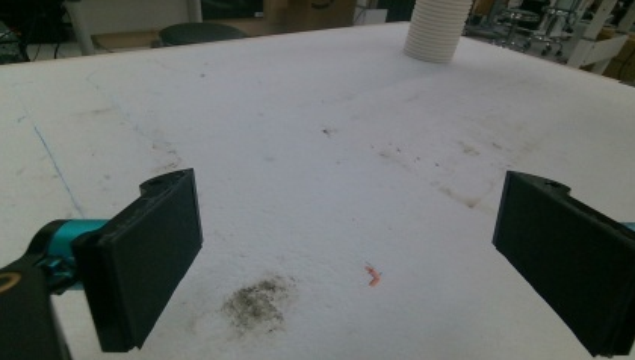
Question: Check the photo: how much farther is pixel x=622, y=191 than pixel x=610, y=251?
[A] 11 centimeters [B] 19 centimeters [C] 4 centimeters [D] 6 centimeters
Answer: B

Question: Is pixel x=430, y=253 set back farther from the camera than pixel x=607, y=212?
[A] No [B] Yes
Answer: A

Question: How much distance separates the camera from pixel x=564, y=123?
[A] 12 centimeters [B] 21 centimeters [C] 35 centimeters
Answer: C

